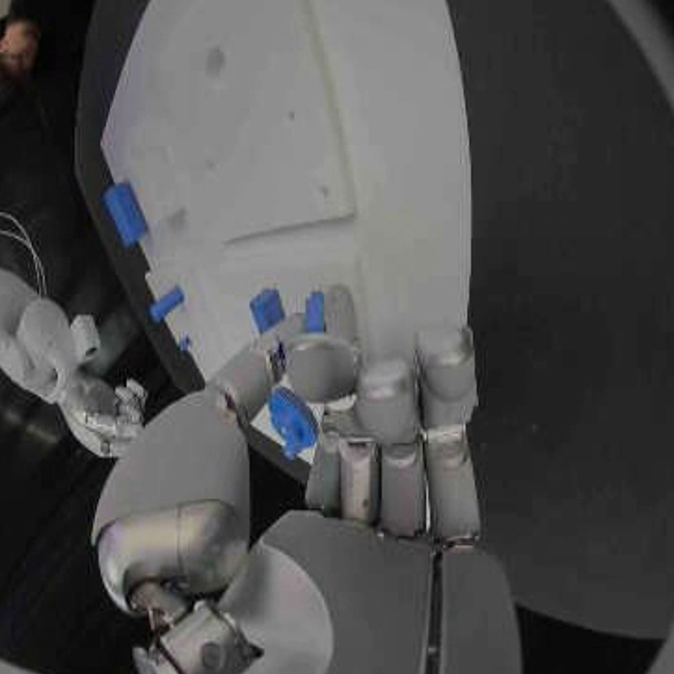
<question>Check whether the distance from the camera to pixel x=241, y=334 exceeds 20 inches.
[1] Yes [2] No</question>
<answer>[2]</answer>
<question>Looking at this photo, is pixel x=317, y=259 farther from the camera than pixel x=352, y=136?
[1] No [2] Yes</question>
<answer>[2]</answer>
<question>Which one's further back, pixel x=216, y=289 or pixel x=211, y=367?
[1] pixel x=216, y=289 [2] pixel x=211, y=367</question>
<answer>[2]</answer>
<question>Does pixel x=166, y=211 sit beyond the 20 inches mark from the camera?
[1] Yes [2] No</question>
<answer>[2]</answer>
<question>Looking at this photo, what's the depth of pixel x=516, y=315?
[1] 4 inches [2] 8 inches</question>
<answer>[1]</answer>
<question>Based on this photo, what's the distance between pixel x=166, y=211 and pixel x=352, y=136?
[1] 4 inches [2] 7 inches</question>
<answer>[2]</answer>
